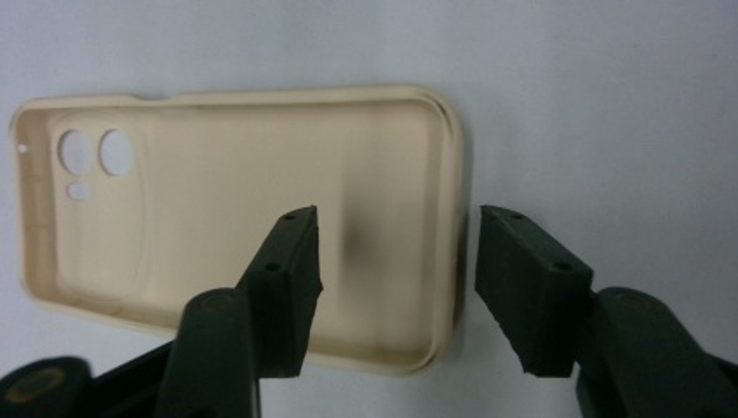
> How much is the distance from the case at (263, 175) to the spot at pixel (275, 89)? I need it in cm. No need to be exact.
3 centimeters
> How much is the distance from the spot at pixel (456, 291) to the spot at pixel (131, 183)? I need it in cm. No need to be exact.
13 centimeters
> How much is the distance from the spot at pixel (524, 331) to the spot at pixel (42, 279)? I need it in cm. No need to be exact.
19 centimeters
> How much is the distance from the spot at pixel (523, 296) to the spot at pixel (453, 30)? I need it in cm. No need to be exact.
7 centimeters
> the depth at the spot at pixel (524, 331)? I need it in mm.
72 millimeters
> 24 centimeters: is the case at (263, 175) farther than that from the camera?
No
